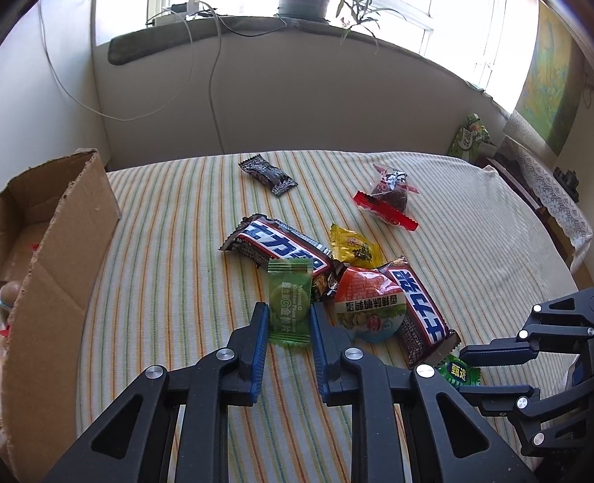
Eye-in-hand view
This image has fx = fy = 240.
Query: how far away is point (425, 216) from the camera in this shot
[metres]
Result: The depth is 0.212 metres.
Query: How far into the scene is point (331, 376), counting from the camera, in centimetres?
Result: 7.1 centimetres.
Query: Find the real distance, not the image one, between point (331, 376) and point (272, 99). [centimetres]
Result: My estimate is 58.0 centimetres.
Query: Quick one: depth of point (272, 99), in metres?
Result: Estimated at 0.495 metres.
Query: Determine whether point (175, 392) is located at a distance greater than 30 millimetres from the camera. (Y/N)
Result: Y
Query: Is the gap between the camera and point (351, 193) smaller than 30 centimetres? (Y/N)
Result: Y
